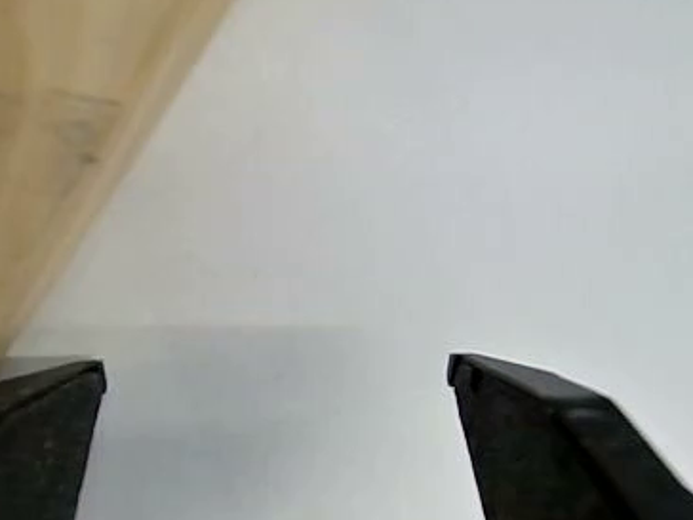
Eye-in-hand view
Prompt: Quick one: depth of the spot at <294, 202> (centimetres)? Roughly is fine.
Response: 14 centimetres

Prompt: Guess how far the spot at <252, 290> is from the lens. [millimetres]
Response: 123 millimetres

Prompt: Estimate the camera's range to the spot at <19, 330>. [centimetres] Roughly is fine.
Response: 9 centimetres

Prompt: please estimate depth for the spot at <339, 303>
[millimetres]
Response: 134 millimetres

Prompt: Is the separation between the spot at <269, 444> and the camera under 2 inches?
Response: No

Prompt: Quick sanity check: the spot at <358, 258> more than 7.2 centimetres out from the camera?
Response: Yes

